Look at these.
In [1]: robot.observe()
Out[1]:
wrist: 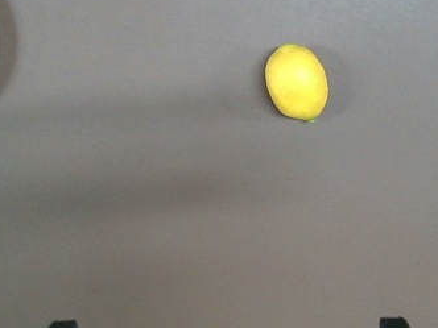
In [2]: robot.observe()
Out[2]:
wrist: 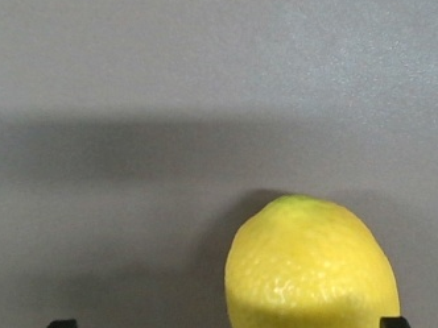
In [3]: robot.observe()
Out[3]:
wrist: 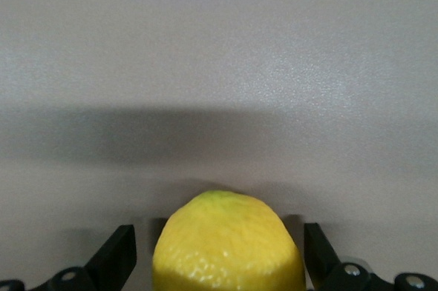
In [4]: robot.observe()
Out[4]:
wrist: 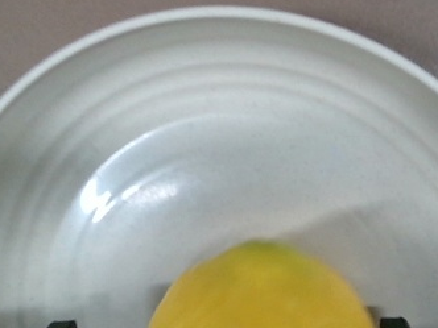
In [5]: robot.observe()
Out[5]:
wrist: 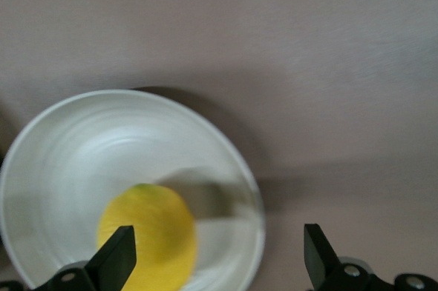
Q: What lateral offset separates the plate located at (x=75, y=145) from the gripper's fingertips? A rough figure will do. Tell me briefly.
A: 11 cm to the left, approximately.
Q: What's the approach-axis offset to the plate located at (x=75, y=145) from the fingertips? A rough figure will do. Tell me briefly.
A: About 6 cm along the axis.
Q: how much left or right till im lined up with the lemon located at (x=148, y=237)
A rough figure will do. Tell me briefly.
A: Just about 5 cm to the left.
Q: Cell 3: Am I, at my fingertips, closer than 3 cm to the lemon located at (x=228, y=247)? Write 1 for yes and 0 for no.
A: 0
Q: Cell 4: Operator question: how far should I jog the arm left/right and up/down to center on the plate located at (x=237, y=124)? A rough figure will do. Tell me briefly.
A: Slide 0 cm to the right and 6 cm up.
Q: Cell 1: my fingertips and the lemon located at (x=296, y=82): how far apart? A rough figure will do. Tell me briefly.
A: Distance is 38 cm.
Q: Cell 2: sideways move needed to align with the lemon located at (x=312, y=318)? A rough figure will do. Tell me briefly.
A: 3 cm to the right to line up with the lemon located at (x=312, y=318).
